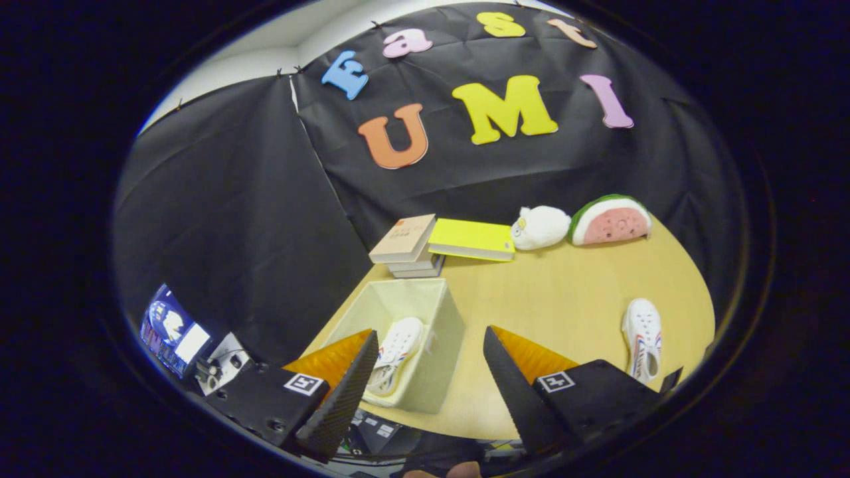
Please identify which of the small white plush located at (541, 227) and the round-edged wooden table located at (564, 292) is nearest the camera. the round-edged wooden table
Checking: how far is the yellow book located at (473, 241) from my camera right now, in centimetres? approx. 65.5 centimetres
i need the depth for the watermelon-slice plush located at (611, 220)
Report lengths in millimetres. approx. 445 millimetres
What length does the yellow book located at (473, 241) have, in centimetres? approx. 26.7 centimetres
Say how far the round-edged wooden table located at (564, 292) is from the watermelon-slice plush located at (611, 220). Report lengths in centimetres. approx. 28.7 centimetres
